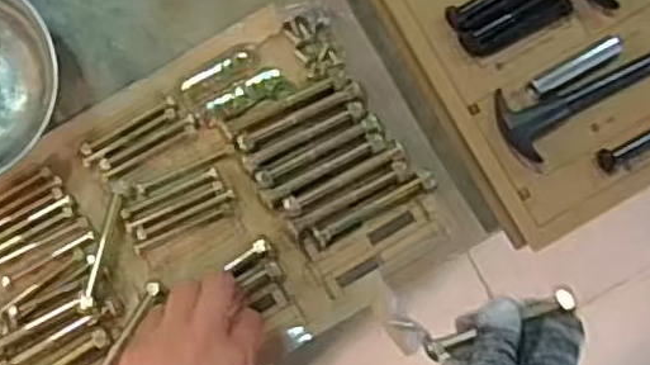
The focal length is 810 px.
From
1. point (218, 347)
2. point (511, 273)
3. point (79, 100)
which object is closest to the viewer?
point (218, 347)

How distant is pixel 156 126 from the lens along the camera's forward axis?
0.58m

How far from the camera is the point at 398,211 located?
23.92 inches

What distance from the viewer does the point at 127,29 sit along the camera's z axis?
59.2 cm

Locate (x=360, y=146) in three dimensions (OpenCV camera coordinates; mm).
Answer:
(23, -26, 601)

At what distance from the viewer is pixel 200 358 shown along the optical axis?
494mm

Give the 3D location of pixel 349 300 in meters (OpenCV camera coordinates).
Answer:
(0.015, 0.086, 0.600)

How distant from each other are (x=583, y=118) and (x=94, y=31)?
36.0 cm

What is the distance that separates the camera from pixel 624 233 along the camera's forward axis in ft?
4.80

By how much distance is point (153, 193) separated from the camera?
1.910 feet

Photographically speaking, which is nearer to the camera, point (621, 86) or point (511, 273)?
point (621, 86)

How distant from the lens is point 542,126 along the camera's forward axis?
607 millimetres

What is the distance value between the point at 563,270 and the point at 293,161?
96.3cm

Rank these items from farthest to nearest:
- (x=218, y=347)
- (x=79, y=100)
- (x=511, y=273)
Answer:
(x=511, y=273) → (x=79, y=100) → (x=218, y=347)

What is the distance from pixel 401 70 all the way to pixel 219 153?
5.92 inches

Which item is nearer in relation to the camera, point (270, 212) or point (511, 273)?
point (270, 212)

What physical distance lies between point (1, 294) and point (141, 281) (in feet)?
0.34

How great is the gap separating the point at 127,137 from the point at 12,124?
0.277 feet

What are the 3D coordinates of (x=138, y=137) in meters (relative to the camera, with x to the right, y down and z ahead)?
(-0.138, -0.033, 0.583)

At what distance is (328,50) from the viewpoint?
60.8cm

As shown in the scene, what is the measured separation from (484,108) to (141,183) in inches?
9.93

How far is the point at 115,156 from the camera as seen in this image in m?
0.58
